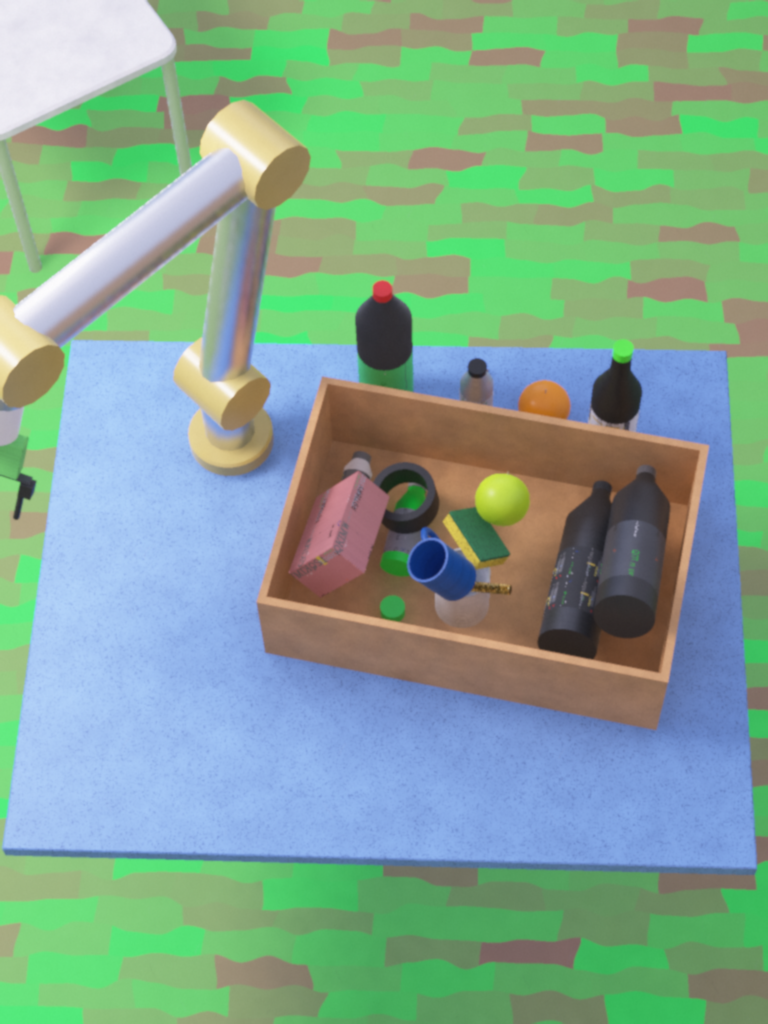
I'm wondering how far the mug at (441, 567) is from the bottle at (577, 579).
0.20 metres.
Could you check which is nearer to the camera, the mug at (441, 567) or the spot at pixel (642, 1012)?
The mug at (441, 567).
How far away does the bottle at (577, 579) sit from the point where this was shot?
2.91 metres.
